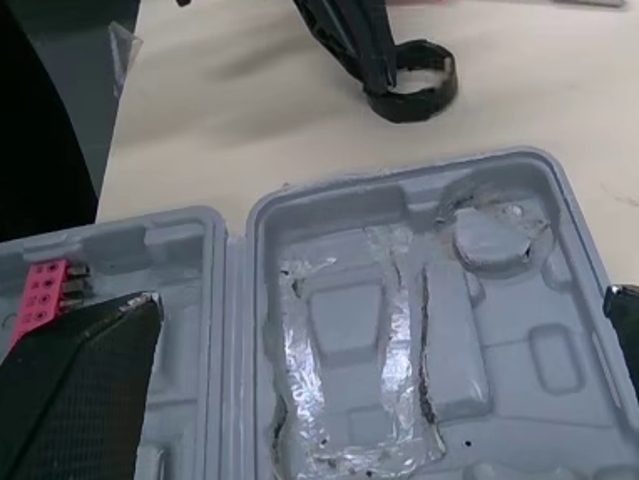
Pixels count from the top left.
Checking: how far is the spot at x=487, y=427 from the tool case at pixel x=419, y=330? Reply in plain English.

As the crow flies, the spot at x=487, y=427 to the tool case at pixel x=419, y=330 is 41 millimeters.

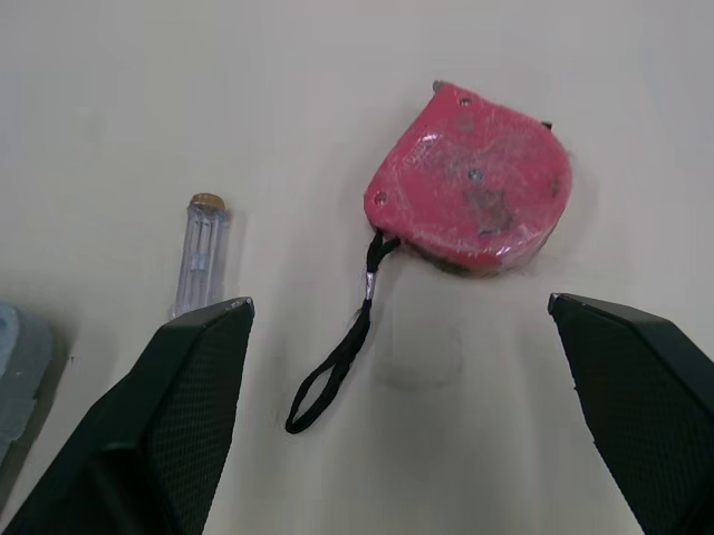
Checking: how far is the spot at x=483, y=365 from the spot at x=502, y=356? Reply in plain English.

As the crow flies, the spot at x=483, y=365 to the spot at x=502, y=356 is 6 millimeters.

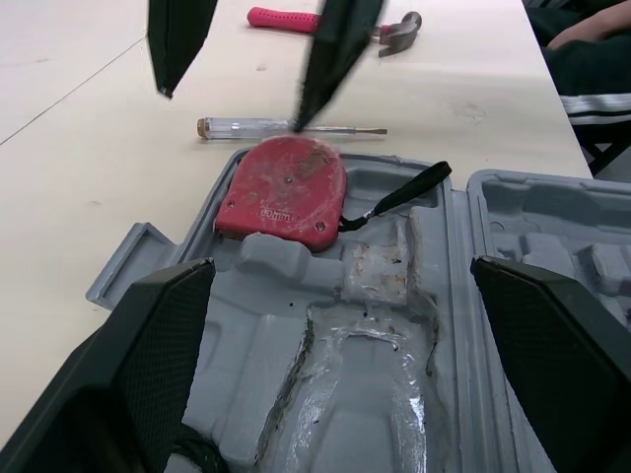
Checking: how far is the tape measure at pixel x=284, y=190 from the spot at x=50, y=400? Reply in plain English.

As the crow flies, the tape measure at pixel x=284, y=190 to the spot at x=50, y=400 is 146 millimeters.

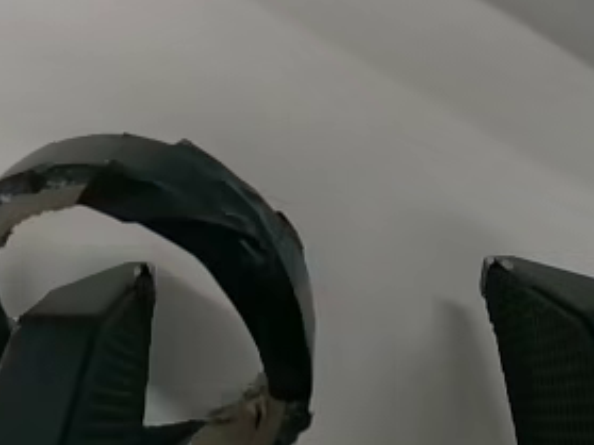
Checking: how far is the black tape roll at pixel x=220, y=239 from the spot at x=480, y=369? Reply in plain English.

As the crow flies, the black tape roll at pixel x=220, y=239 to the spot at x=480, y=369 is 47 millimeters.

